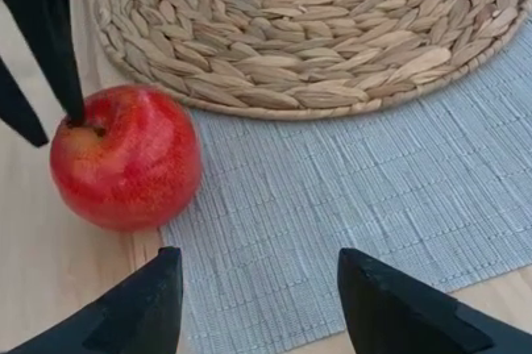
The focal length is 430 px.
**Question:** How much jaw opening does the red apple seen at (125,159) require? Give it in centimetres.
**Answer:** Just about 7.4 cm.

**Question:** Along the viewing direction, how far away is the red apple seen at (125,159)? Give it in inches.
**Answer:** The red apple seen at (125,159) sits about 8.1 in away.

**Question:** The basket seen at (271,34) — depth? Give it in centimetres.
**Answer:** 32.3 cm or so.

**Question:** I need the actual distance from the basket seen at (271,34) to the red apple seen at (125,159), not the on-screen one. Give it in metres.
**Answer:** Around 0.177 m, point to point.

